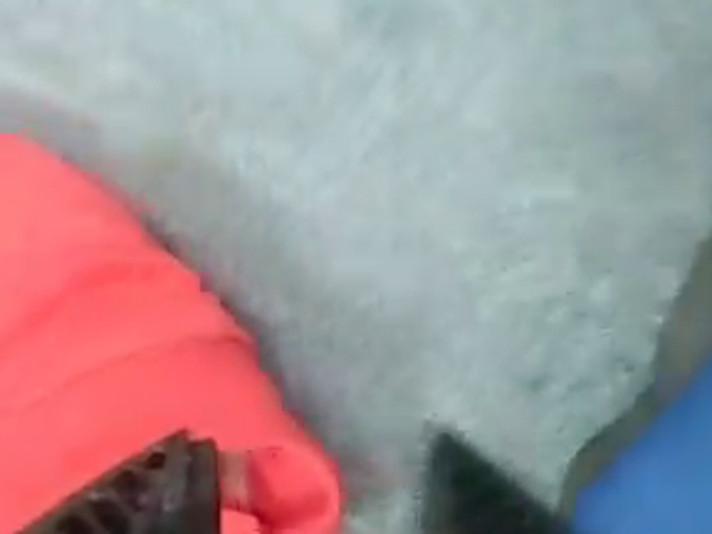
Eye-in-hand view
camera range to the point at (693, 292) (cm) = 19.3
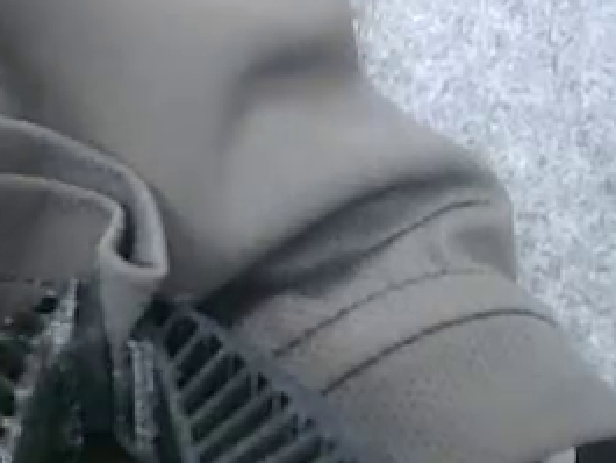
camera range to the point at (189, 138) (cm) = 13.3
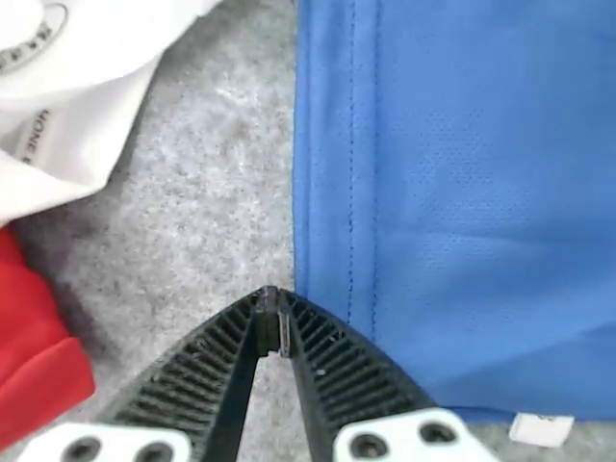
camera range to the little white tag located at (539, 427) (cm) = 12.8
